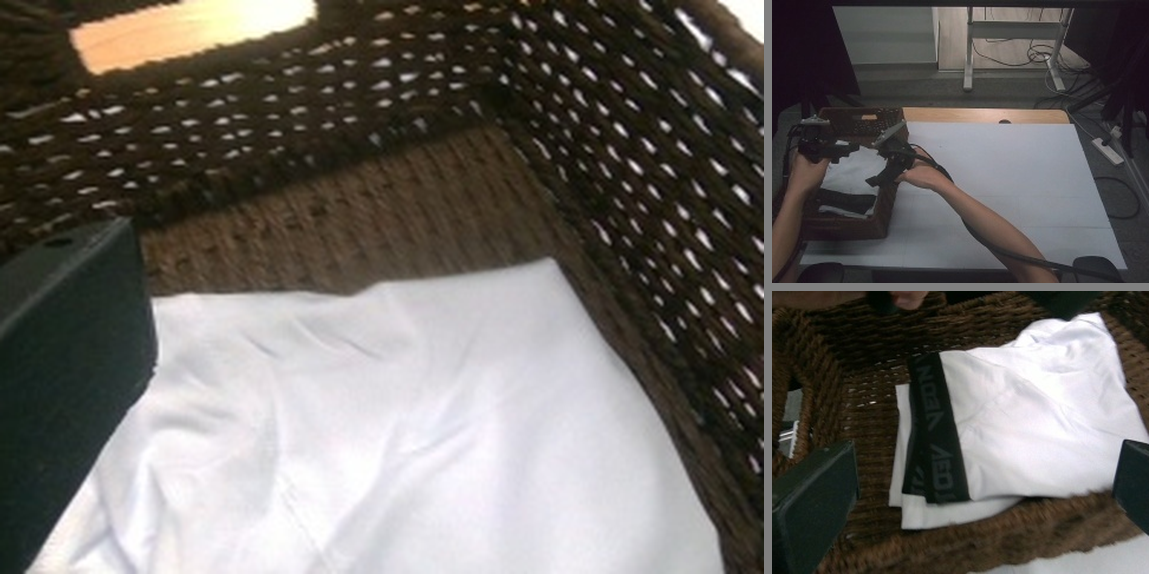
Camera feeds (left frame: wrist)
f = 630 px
Looking through the camera, the point at [333, 491] is about 0.200 m away.
The estimated distance from the point at [396, 321] to the white cloth @ [419, 472] is 0.056 m.
From the lens, the white cloth @ [419, 472] is about 0.206 m away.
Measured from the camera, the point at [396, 321] is 0.233 m away.
